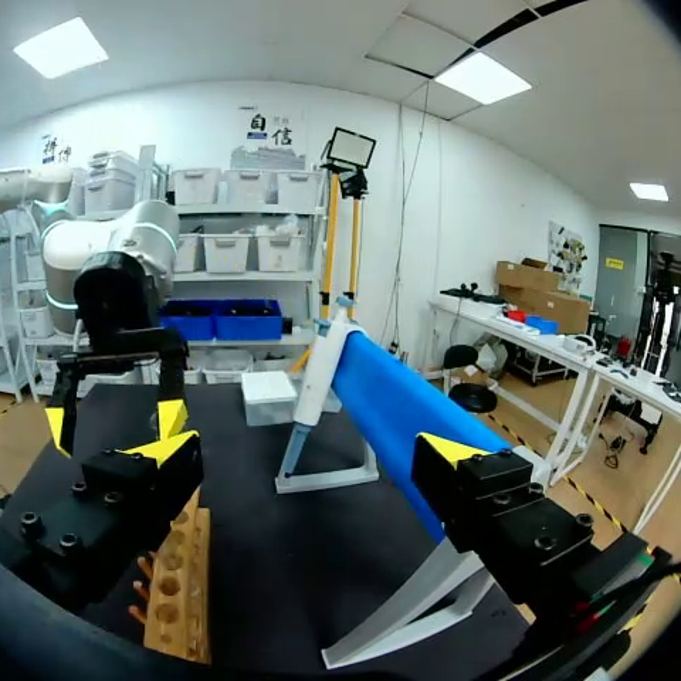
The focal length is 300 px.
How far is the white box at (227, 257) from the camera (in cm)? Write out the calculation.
Physical size ~ 22.8 cm
Edge pixels: (227, 234), (227, 273)
Apparent size = 273 - 234 = 39 px
Depth = focal length * physical size / apparent size = 300 * 22.8 / 39 = 175.4 cm
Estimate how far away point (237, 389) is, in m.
0.731
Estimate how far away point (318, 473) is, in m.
0.460
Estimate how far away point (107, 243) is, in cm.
32.6
